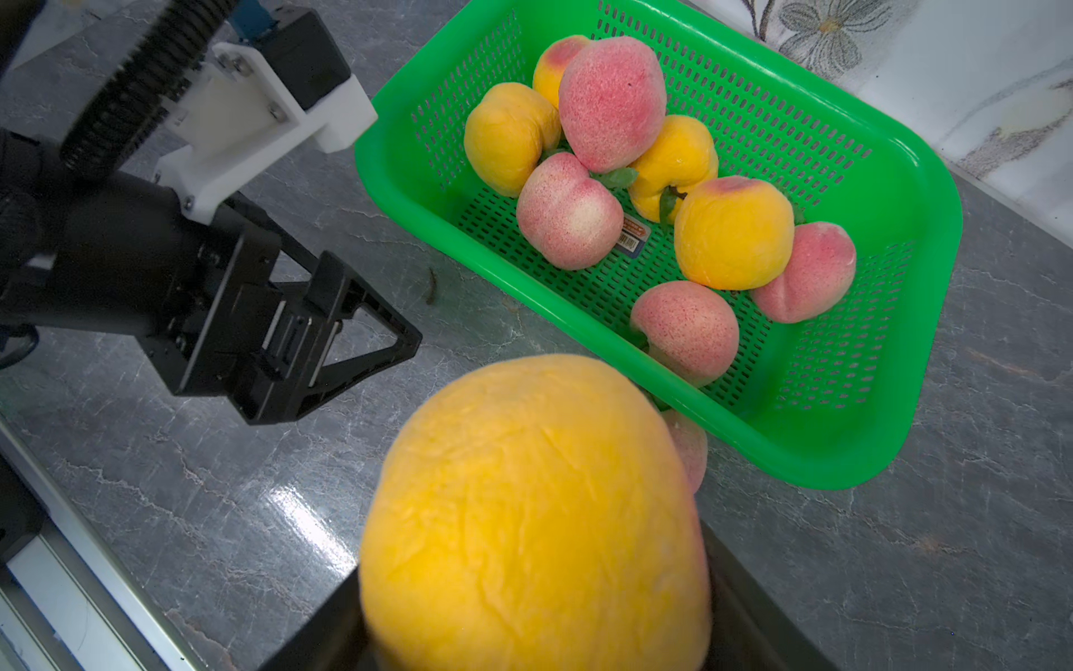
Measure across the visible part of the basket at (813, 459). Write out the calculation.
True size ≈ 37.9 cm
Edge pixels: (438, 31), (927, 361)
Size in the image = √((927 − 438)² + (361 − 31)²) = 590 px
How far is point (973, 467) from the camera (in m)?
0.307
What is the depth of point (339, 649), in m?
0.064
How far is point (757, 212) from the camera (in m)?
0.238
